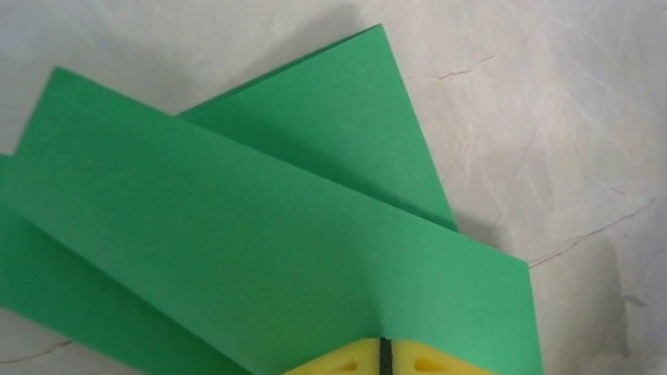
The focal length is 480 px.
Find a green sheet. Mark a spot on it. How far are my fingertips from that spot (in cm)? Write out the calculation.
Where the fingertips would meet: pixel (386, 367), depth ~ 9.3 cm
Green sheet: pixel (282, 264), depth ~ 7.8 cm
Ahead = object depth - fingertip depth = 7.8 - 9.3 = -1.5 cm
Right of the fingertips ~ -1.7 cm
Down from the fingertips ~ -2.2 cm
Distance = sqrt(ahead**2 + right**2 + down**2) = sqrt((-1.5)**2 + (-1.7)**2 + (-2.2)**2) = 3.2 cm
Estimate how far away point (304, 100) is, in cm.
8.7
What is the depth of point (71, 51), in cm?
6.9
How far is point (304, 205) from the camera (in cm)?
7.8
